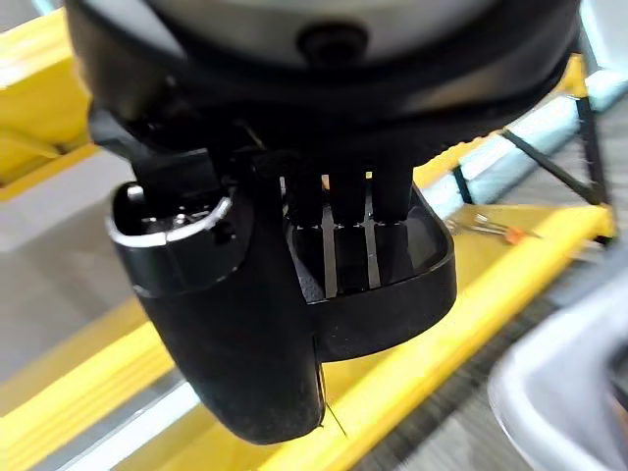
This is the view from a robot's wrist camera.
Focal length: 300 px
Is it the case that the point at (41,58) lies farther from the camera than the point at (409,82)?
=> yes
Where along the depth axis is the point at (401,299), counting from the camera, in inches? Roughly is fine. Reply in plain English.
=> Maybe 4 inches.
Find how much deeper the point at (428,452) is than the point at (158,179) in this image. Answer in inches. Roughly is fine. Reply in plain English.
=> Estimated 23 inches.
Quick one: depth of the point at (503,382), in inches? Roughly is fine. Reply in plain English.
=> Roughly 10 inches.
